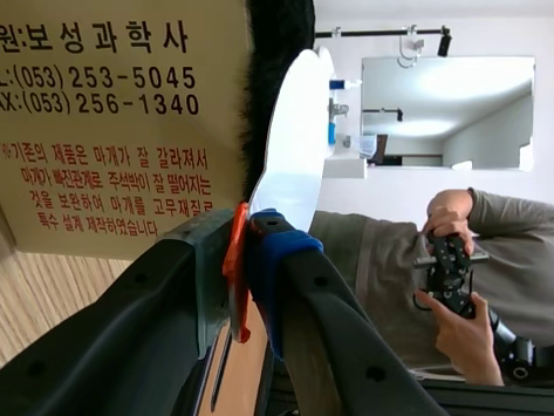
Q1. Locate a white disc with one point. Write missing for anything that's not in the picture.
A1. (x=292, y=148)

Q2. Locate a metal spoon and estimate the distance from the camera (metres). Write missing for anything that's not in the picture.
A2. missing

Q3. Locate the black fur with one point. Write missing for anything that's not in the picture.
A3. (x=277, y=65)

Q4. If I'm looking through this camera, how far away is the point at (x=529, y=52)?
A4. 2.172 m.

